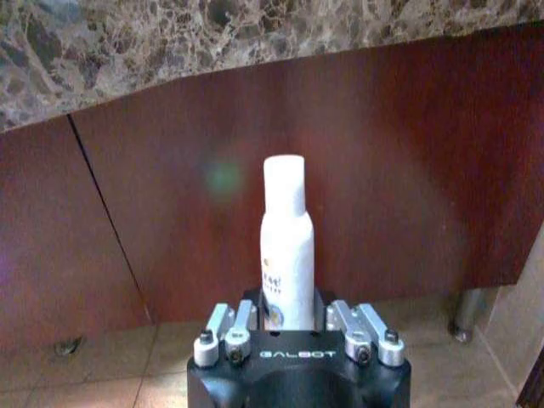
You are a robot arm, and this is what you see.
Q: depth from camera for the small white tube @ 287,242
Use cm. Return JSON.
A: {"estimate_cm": 20}
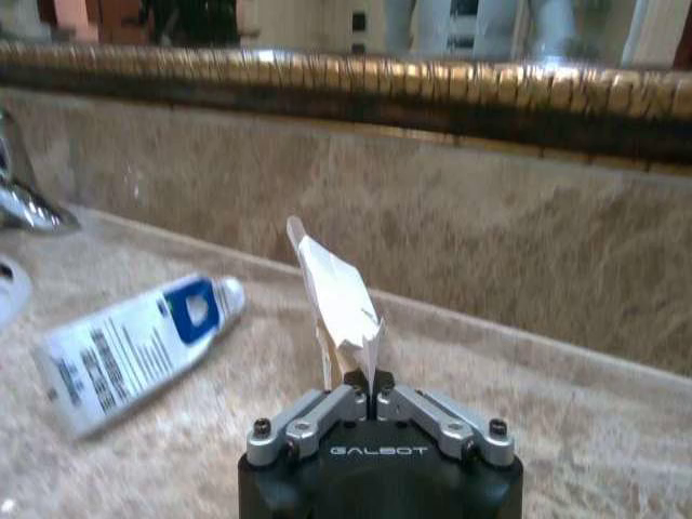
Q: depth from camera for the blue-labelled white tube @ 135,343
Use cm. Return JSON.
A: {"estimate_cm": 24}
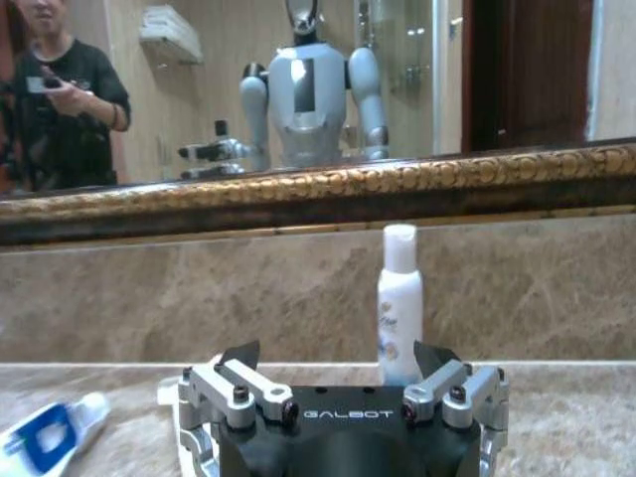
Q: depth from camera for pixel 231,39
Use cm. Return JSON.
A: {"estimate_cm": 255}
